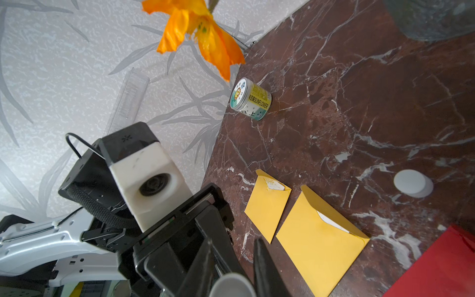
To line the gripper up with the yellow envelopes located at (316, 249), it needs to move 4.9in to the right.
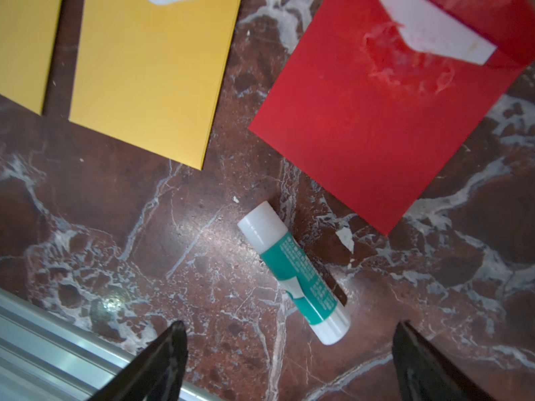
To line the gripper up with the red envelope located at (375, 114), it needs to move 2.0in to the right.
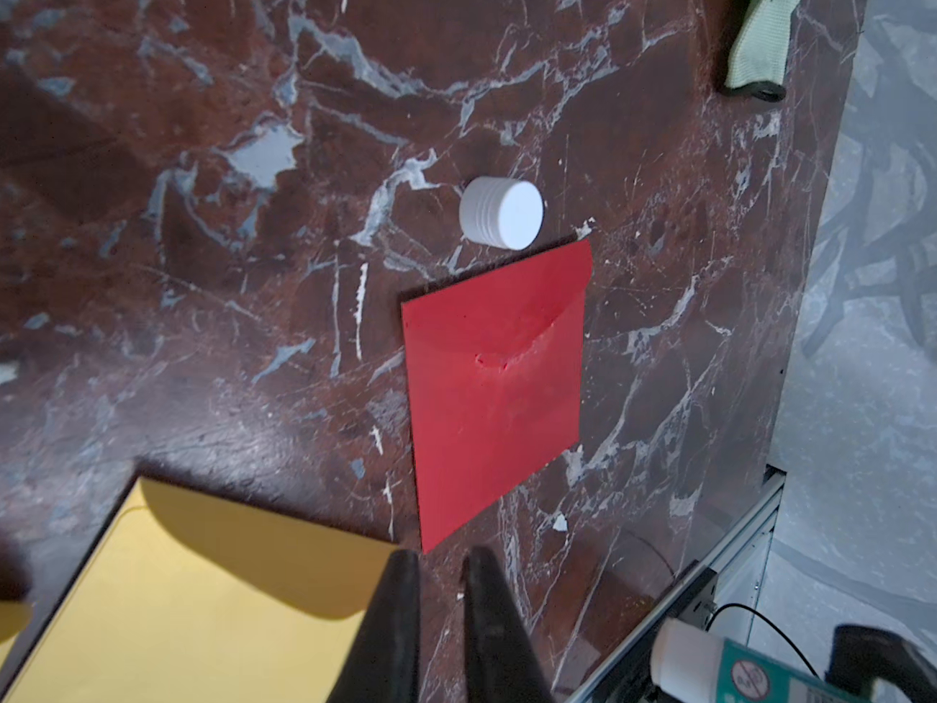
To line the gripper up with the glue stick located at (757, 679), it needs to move 3.8in to the right.
